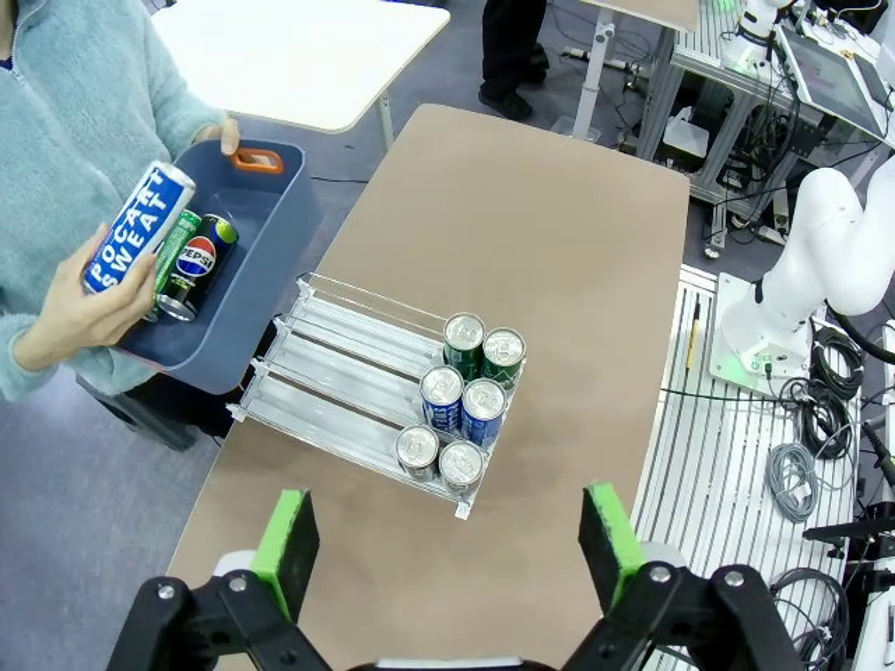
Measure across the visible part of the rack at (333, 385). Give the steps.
True span ≈ 25.9 cm
Edge pixels: (348, 460), (415, 307)
Span in pixels = √((415 − 348)² + (460 − 307)²) = 167 px
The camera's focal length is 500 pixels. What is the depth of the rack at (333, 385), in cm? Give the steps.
Depth = focal length × true span / span in pixels = 500 × 25.9 / 167 = 77.5 cm
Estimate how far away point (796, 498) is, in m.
0.757
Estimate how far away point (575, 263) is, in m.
0.832
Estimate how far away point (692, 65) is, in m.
1.382
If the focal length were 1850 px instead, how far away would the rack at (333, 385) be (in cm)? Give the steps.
Depth = focal length × true span / span in pixels = 1850 × 25.9 / 167 = 286.9 cm
